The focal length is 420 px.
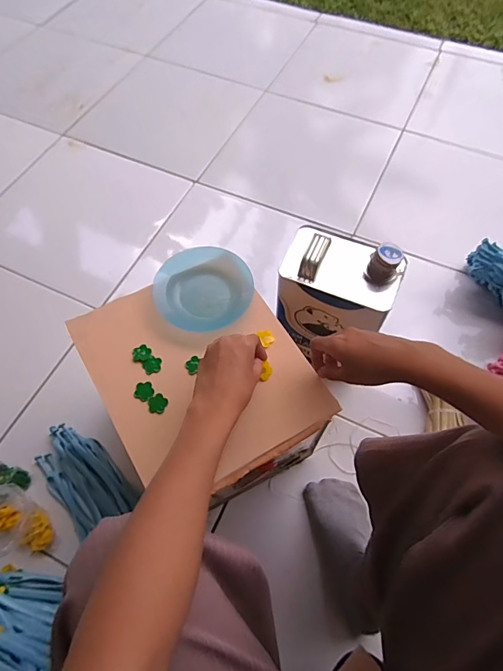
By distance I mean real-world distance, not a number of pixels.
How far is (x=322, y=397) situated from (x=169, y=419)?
0.182 metres

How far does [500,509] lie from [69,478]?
60.6 centimetres

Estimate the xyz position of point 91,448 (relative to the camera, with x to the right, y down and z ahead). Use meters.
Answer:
(-0.262, 0.185, 0.687)

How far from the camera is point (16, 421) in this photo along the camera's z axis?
0.724m

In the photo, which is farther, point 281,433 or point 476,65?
point 476,65

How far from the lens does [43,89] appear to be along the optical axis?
112.7 cm

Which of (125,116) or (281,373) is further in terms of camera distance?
(125,116)

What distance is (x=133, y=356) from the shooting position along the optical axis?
524 millimetres

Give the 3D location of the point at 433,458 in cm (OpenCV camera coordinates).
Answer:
(17.6, 11.9, 40.4)

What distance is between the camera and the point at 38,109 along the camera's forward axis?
1.088 m

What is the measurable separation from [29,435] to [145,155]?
2.692 feet

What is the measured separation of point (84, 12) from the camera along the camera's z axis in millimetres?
1285

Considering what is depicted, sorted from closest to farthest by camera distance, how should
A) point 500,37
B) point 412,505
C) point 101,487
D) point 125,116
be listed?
point 412,505, point 101,487, point 125,116, point 500,37

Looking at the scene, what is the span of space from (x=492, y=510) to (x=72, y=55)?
1473 millimetres

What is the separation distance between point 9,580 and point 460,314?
35.68 inches

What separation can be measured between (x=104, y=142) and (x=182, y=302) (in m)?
0.799

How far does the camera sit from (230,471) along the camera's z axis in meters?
0.457

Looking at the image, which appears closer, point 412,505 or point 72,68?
point 412,505

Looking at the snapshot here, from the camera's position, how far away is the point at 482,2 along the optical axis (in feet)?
5.682

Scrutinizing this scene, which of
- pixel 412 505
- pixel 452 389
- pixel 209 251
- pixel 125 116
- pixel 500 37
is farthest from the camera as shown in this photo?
pixel 500 37

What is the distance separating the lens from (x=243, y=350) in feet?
1.412

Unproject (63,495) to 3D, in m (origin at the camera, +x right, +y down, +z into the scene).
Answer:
(-0.296, 0.252, 0.662)

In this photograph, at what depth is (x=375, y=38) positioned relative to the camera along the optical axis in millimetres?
1245
